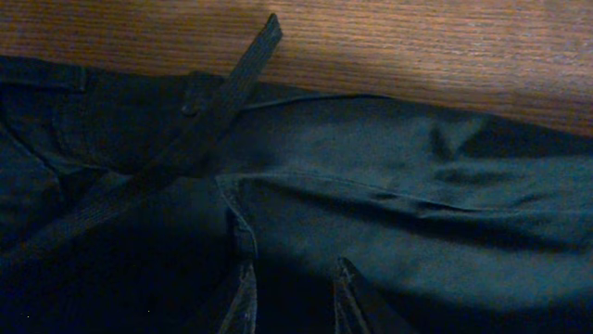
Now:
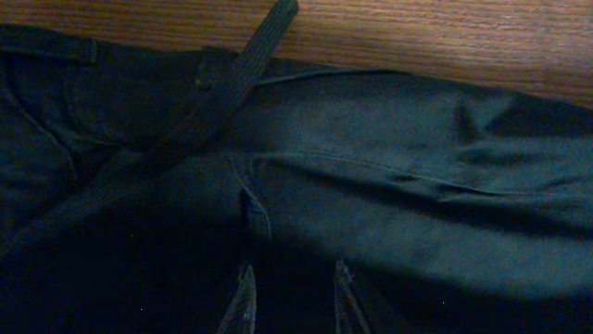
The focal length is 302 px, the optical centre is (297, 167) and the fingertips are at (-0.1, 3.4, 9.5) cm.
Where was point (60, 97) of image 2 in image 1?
[49, 124]
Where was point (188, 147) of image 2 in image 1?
[176, 170]
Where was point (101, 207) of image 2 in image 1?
[91, 227]
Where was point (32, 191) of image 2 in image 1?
[16, 214]
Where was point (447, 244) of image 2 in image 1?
[427, 259]
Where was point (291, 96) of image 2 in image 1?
[275, 121]
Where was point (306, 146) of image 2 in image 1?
[289, 167]
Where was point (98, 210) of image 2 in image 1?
[88, 230]
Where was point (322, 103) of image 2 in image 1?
[305, 126]
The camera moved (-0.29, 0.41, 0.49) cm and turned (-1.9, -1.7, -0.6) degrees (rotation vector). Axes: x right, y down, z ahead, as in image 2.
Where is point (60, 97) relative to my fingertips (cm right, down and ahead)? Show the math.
Same point in image 1: (49, 124)
Lens distortion: small
Corrected for the turn = (49, 124) rotated by (1.9, 1.7, 0.6) degrees = (63, 112)
Shift in y = 112 - 97 = 15 px
Pixels from centre = 112 - 167 = -55 px
Depth = (focal length * move down - pixels from centre * move ahead) / shift = (302 * 0.41 - (-55) * 0.49) / 15 = (123.82 - (-26.95)) / 15 = 150.77 / 15 = 10.1 cm
Right of the camera = (x - centre x) * depth / focal length = (60 - 297) * 10.1 / 302 = -7.9 cm
Down from the camera = (y - centre y) * depth / focal length = (97 - 167) * 10.1 / 302 = -2.3 cm
From the fingertips = (right, down, depth) - fingertips = (-7.9, -2.3, 10.1) - (-0.1, 3.4, 9.5) = (-7.8, -5.7, 0.6) cm
Between the fingers? no
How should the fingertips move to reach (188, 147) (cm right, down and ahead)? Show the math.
Same point in image 1: (176, 170)
Lens distortion: small, but the parallax is too slight for a reliable depth
Depth ≈ 10.9 cm
Right of the camera = (x - centre x) * depth / focal length = (188 - 297) * 10.9 / 302 = -3.9 cm
Down from the camera = (y - centre y) * depth / focal length = (147 - 167) * 10.9 / 302 = -0.7 cm
From the fingertips = (right, down, depth) - fingertips = (-3.9, -0.7, 10.9) - (-0.1, 3.4, 9.5) = (-3.8, -4.1, 1.4) cm
Between the fingers? no
